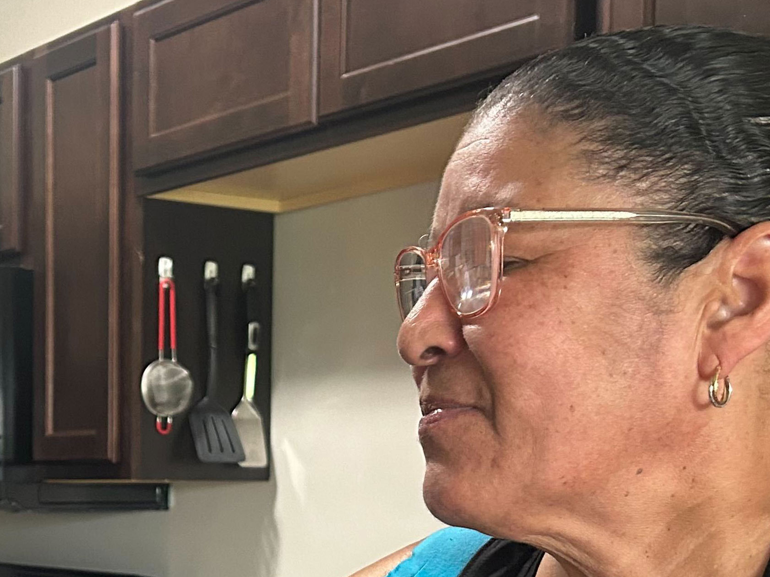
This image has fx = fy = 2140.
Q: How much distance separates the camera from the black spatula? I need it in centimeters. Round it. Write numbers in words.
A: three hundred forty-one centimetres
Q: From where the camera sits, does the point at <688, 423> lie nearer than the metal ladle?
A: yes
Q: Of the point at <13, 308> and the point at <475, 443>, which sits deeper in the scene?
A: the point at <13, 308>
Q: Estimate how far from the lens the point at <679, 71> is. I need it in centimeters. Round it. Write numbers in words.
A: one hundred eighty-seven centimetres
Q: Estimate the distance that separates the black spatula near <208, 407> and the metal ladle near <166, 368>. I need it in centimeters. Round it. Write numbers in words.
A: eleven centimetres
